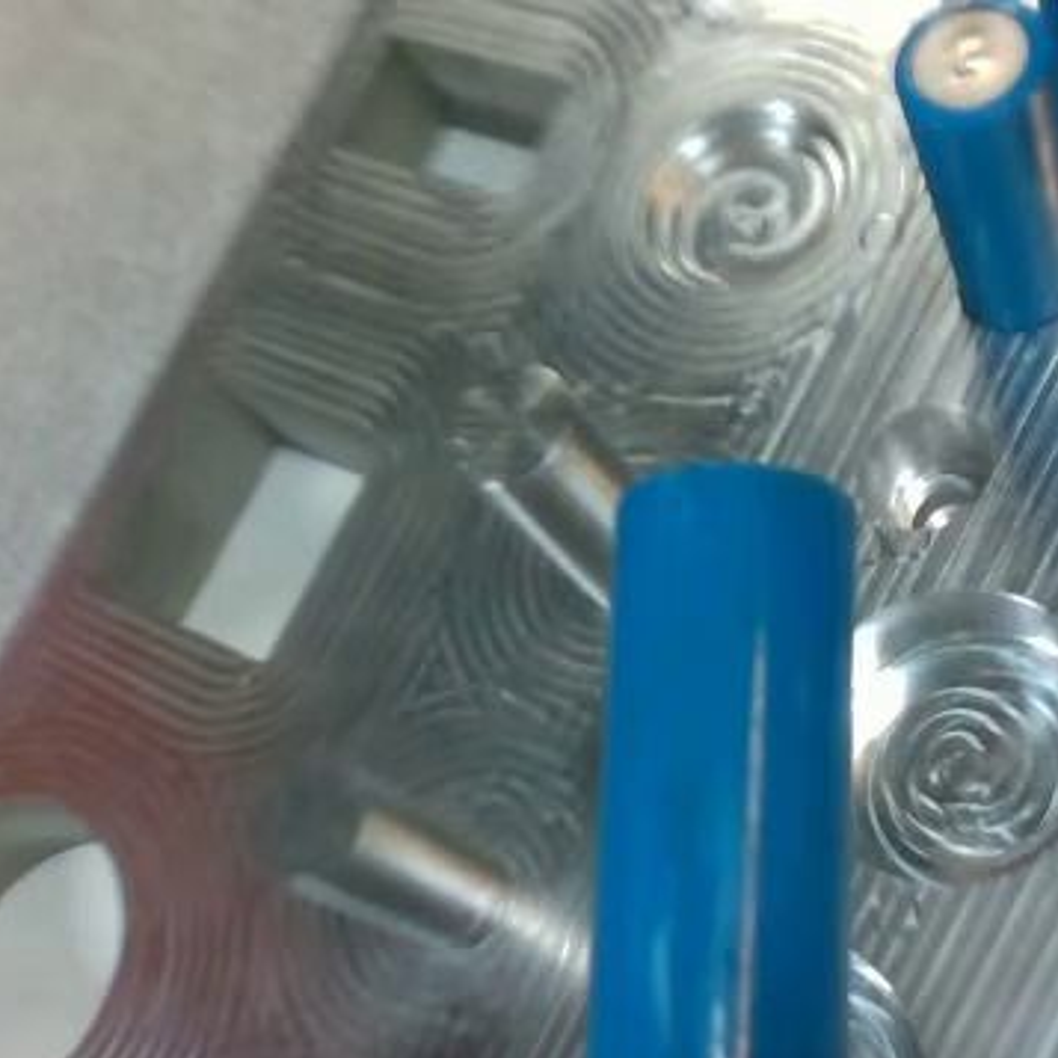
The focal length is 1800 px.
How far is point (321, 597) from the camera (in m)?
0.278
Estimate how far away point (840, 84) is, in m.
0.269
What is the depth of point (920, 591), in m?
0.244
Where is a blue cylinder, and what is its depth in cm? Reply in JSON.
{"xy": [733, 893], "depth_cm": 10.0}
